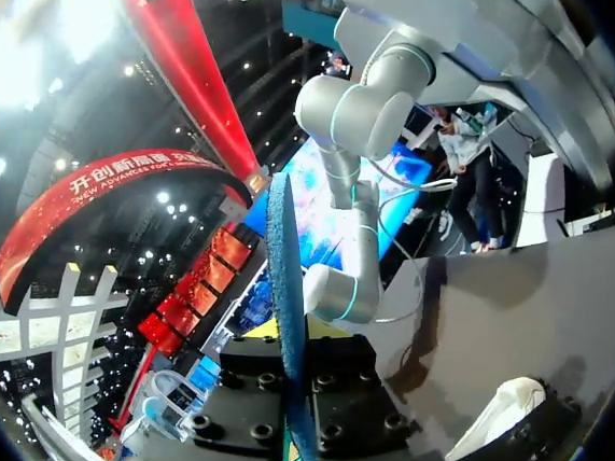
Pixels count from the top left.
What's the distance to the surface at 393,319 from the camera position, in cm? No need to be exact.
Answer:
Approximately 70 cm.
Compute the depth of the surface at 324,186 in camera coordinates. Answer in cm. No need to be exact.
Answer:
Close to 229 cm.
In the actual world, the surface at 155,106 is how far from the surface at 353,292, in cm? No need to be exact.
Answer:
The distance is about 505 cm.
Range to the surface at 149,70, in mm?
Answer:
Depth: 2563 mm.
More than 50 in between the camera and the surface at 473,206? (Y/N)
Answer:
Y.
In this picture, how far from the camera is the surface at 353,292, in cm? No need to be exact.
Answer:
It's 43 cm away.
